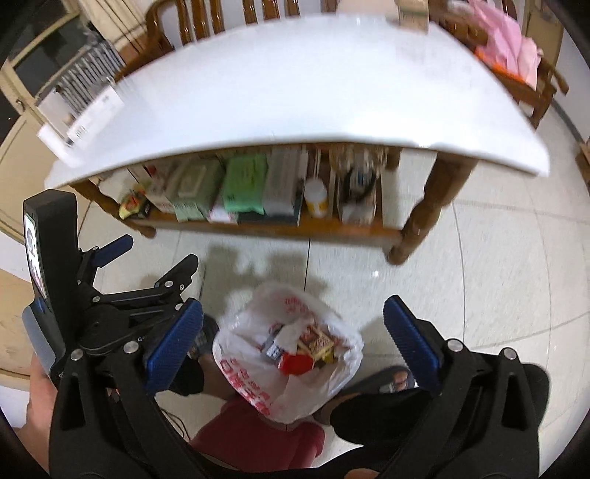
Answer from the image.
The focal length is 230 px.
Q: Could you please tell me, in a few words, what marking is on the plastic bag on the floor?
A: Red printed writing
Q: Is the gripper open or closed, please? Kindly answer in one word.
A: Open
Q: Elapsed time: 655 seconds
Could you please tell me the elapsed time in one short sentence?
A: The elapsed time is 655 seconds.
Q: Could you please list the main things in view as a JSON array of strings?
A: ["table", "chairs", "plastic bag", "tiled floor", "gripper", "pink cloth"]
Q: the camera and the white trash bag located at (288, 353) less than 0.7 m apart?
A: yep
